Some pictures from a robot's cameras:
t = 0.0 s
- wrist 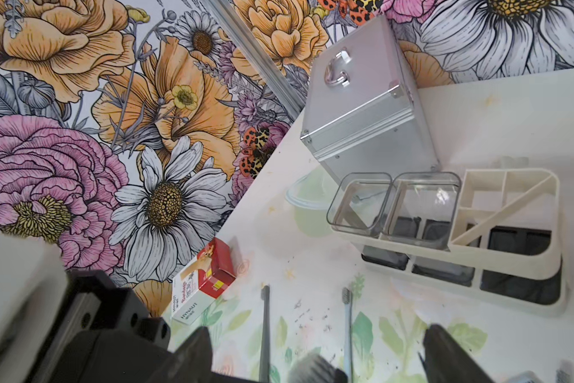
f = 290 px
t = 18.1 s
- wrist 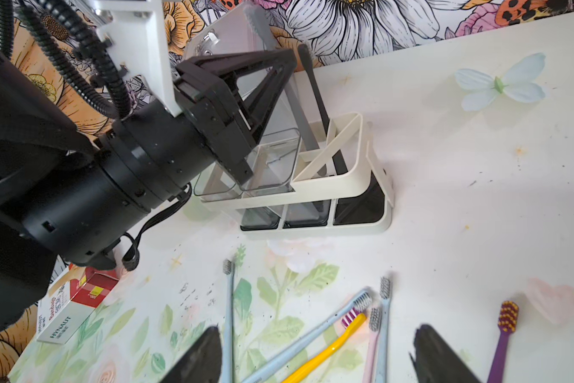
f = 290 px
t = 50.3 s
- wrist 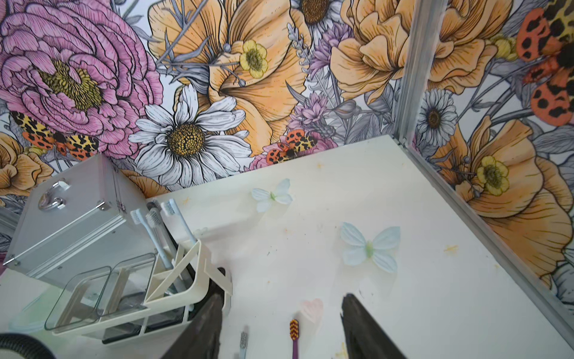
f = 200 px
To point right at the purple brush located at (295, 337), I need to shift 1 inch right and 9 inches down.
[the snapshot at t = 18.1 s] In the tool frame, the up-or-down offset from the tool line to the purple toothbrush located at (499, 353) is 6 inches down.
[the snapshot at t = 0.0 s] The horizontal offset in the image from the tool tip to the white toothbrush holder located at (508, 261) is 6 inches right.
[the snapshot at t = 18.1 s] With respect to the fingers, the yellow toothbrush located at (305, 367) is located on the left.
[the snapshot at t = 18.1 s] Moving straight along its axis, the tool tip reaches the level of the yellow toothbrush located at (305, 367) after 5 inches.
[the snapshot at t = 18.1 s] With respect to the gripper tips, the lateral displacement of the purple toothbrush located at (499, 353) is 6 inches right.
